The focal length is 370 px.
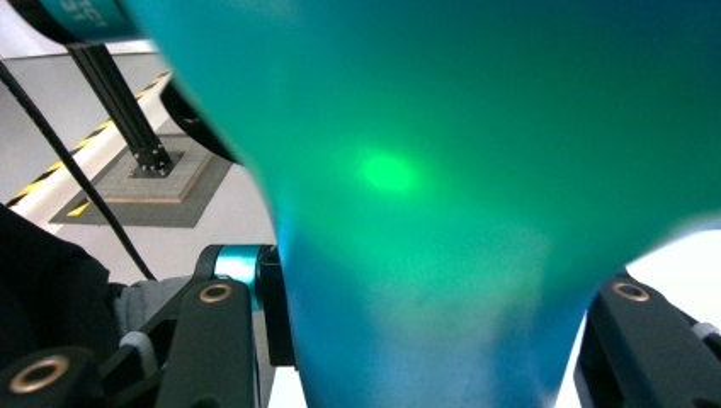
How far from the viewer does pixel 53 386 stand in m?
0.05

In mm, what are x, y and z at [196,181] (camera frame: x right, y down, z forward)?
(-649, -88, 1462)

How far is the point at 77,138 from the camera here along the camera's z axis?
1930mm

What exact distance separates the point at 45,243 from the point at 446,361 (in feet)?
1.31

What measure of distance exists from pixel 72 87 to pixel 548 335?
323.6 cm

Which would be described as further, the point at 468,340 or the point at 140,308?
the point at 140,308

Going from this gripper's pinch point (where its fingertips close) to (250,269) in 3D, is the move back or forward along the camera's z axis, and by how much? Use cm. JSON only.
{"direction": "back", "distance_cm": 2.5}

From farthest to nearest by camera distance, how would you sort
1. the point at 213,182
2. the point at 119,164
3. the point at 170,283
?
the point at 119,164, the point at 213,182, the point at 170,283

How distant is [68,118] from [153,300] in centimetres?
238.2

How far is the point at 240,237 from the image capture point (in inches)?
47.49

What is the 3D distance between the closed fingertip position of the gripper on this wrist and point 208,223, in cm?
128.1

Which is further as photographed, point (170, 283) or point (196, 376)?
point (170, 283)

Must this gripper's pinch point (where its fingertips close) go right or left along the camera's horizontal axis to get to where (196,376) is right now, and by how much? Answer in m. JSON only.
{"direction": "left", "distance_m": 0.032}

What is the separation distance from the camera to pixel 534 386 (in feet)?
0.23

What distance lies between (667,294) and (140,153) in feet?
5.40

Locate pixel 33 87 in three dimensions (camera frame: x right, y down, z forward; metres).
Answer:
(-2.291, -0.810, 2.571)

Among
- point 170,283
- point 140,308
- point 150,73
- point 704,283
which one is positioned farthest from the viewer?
point 150,73

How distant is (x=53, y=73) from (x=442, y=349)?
3.64m

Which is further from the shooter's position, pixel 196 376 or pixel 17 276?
pixel 17 276

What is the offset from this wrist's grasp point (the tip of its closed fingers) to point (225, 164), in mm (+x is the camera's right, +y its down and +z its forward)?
(-569, -169, 1421)

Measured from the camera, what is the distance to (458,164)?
4.8 centimetres

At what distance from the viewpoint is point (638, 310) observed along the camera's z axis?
0.219 ft

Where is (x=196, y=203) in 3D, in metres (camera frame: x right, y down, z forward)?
(-0.603, 0.000, 1.359)

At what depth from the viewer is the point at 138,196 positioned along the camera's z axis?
4.598 feet

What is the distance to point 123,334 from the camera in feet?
1.08

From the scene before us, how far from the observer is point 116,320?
33.6 centimetres
